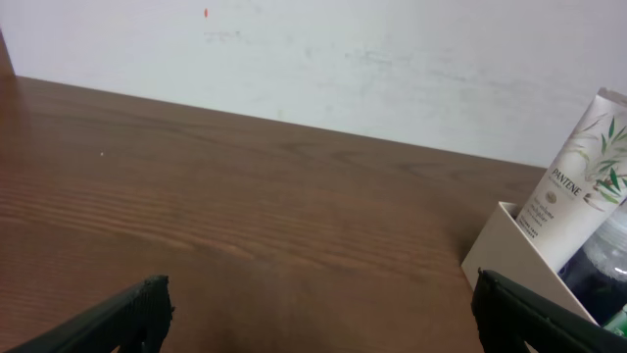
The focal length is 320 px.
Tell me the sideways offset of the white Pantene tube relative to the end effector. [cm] right: 19.8
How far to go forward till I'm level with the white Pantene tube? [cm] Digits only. 13.7
